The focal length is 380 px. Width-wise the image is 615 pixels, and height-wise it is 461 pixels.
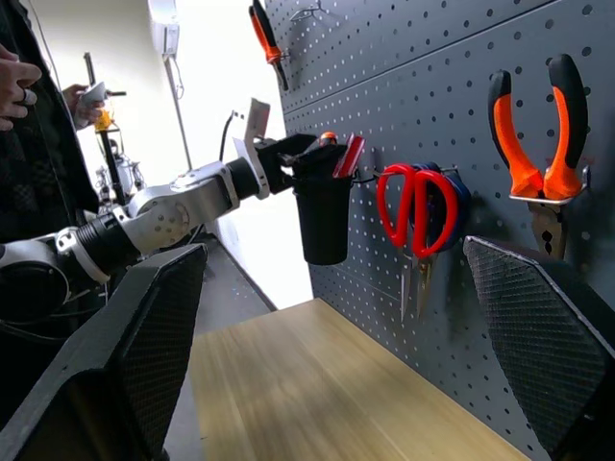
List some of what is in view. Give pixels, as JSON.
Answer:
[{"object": "person", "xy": [18, 96]}]

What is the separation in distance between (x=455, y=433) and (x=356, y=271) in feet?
0.889

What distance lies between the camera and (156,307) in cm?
6.9

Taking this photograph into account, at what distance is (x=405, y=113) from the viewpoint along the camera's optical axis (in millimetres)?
398

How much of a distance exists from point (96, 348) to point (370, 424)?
44.7 cm

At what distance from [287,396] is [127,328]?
0.507 m

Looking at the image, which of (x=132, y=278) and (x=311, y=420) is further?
(x=311, y=420)

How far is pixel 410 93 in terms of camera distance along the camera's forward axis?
38.4cm

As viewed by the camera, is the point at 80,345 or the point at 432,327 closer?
the point at 80,345

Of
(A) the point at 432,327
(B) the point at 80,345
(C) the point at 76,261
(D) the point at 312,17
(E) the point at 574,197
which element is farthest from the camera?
(D) the point at 312,17

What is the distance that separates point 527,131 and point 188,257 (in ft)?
0.915

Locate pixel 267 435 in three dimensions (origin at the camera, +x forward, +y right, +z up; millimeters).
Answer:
(458, -42, -248)

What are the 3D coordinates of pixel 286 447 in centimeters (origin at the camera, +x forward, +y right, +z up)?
(43.4, -1.7, -24.9)

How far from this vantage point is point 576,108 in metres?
0.214

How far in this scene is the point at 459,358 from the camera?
41.7 cm

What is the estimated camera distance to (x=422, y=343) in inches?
18.93

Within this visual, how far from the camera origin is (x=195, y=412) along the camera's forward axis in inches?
20.83

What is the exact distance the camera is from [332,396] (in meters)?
0.503
